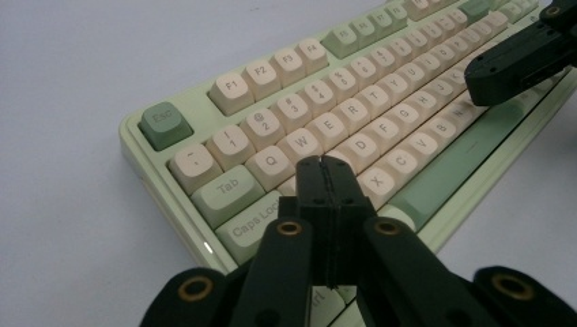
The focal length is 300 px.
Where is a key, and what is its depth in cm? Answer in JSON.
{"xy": [229, 194], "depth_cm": 12.5}
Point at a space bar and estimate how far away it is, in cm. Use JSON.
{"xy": [423, 195], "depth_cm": 13.9}
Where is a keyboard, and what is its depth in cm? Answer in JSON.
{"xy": [355, 97], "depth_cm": 17.0}
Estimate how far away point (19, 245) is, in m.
0.13
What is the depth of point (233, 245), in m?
0.12
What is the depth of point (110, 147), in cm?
16.8
